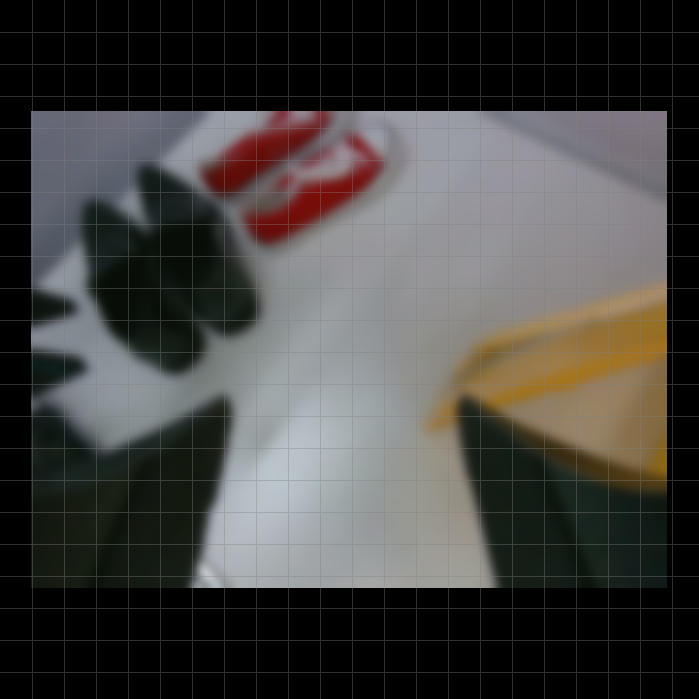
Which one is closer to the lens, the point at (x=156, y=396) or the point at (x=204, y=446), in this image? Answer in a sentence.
The point at (x=204, y=446) is closer to the camera.
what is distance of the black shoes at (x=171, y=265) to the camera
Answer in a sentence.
It's roughly 47.1 centimetres from the lens.
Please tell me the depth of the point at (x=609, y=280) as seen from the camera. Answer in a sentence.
That's 47.6 centimetres.
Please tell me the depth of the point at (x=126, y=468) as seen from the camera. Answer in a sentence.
It's roughly 8.1 centimetres from the lens.
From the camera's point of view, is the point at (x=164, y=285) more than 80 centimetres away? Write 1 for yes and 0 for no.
0
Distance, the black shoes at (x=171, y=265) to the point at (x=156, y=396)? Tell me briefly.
Somewhere around 17.4 centimetres.
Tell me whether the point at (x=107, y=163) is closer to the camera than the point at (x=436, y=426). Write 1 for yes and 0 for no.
0
